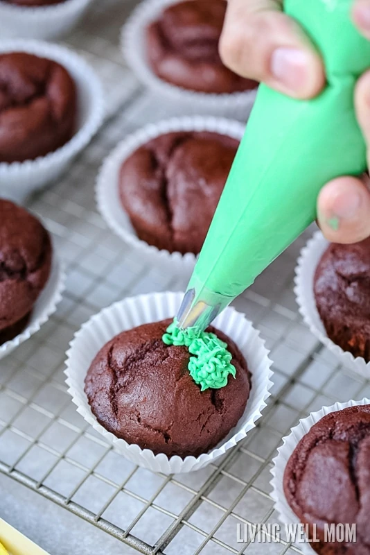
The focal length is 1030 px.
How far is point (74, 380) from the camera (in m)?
0.352
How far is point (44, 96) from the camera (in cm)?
44.5
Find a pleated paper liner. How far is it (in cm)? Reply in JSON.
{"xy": [154, 314], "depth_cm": 37.8}
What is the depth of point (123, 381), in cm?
34.0
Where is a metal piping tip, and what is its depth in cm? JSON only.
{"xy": [195, 312], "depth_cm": 32.7}
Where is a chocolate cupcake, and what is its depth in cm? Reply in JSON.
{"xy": [162, 393], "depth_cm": 33.2}
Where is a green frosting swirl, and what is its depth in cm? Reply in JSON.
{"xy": [204, 357], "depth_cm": 33.5}
